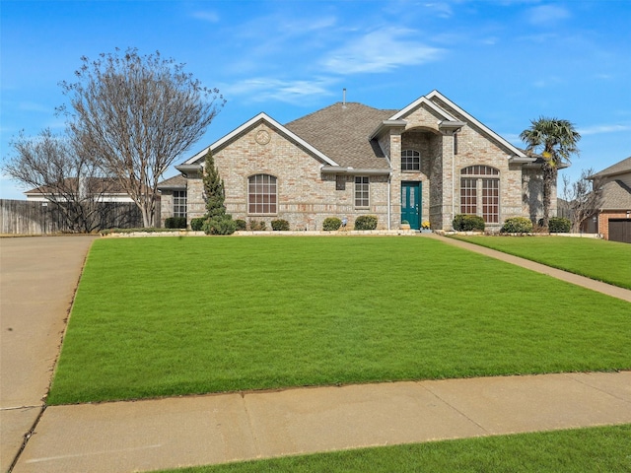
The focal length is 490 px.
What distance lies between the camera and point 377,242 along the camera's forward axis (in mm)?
18328

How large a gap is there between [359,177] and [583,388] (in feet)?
70.4

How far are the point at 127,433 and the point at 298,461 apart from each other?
1.68m

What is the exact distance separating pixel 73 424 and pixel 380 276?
782cm

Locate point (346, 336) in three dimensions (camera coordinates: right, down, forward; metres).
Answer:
(0.46, 1.48, 7.21)

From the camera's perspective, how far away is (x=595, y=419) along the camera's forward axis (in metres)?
4.78

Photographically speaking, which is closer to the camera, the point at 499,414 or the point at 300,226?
the point at 499,414

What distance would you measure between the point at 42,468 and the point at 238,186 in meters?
22.0

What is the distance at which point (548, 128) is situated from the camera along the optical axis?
26781 millimetres

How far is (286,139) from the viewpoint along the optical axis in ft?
83.5

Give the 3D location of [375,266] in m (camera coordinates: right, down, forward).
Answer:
(1.55, 0.78, 12.69)

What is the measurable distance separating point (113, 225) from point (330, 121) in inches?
664

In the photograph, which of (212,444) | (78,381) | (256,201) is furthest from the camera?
(256,201)

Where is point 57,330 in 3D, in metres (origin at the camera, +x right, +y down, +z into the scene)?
(-4.01, 1.47, 7.60)

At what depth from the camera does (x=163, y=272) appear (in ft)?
37.9

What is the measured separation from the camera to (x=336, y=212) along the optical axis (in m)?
26.0

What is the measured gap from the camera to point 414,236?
2234 cm

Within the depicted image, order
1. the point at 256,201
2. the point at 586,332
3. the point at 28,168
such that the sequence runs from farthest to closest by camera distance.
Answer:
the point at 28,168
the point at 256,201
the point at 586,332

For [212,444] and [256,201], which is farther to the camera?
[256,201]

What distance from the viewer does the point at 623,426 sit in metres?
4.56

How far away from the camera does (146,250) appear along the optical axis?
50.3 feet

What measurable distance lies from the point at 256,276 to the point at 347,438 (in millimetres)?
7161

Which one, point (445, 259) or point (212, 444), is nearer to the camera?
point (212, 444)
